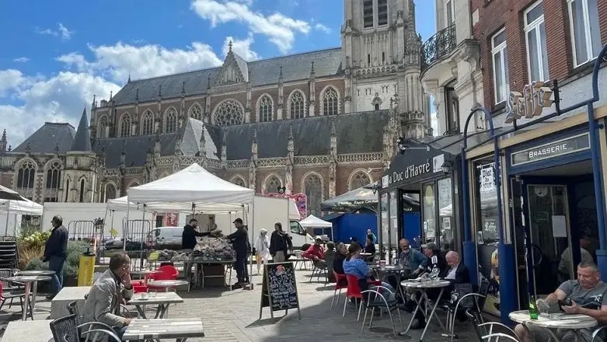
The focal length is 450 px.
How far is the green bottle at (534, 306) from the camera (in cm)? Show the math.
Opposite edges: (531, 295), (535, 320)
Real size: about 22.5 cm
Apparent size = sqrt((535 - 531)^2 + (320 - 295)^2) = 25 px
Depth = focal length * real size / apparent size = 450 * 22.5 / 25 = 405.0 cm
